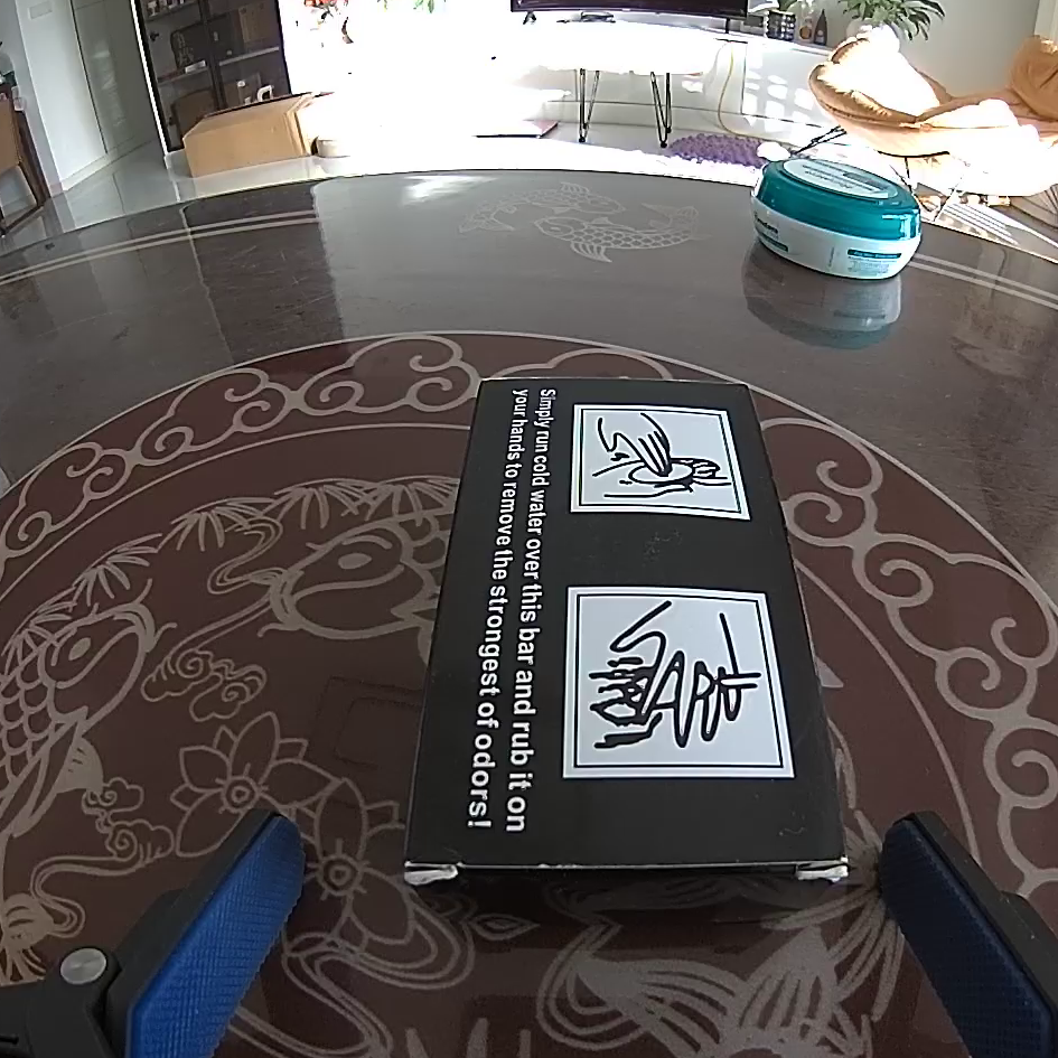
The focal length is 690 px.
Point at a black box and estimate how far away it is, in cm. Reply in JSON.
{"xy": [671, 738], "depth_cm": 9.0}
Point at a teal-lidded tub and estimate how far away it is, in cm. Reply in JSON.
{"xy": [832, 217], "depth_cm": 22.5}
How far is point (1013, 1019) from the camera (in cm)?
6.2
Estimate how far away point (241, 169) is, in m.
2.105
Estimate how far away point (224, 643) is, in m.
0.142
